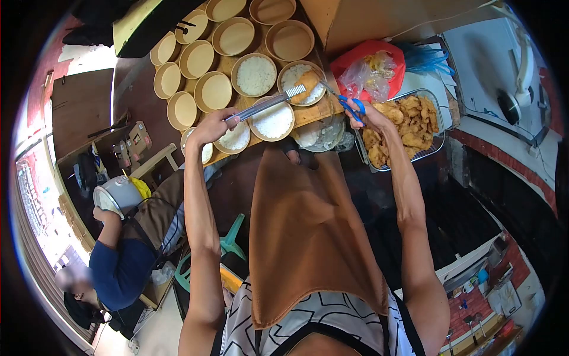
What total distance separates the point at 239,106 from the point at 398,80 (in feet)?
1.96

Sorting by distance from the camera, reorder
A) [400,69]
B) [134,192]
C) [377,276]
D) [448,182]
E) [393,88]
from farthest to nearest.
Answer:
1. [448,182]
2. [134,192]
3. [393,88]
4. [400,69]
5. [377,276]

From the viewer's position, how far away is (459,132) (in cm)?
100.8

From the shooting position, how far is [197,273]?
0.887ft

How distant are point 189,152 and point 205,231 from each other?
174mm

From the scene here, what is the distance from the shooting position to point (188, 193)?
345 millimetres

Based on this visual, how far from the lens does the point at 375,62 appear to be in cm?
47.3

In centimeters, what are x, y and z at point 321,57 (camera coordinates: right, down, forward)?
(8.9, -38.9, 46.4)

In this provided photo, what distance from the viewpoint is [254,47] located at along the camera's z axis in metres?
0.47

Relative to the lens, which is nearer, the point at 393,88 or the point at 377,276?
the point at 377,276

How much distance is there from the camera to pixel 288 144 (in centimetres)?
127.0

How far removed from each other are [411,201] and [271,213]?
34.9cm

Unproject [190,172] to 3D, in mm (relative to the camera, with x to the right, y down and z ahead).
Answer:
(-216, -21, 342)

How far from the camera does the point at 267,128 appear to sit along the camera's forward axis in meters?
0.58

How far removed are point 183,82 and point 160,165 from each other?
140.4 centimetres

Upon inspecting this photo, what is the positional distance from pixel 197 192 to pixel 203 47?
0.49m

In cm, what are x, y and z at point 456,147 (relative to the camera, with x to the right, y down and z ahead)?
(143.7, -30.8, 108.0)

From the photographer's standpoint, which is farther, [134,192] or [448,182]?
[448,182]

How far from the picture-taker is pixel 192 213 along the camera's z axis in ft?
1.13

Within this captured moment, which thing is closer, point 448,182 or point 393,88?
point 393,88

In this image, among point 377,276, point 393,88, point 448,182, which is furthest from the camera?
point 448,182

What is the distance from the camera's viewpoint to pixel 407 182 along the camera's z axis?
37.4 cm

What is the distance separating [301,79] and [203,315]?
1.926 feet
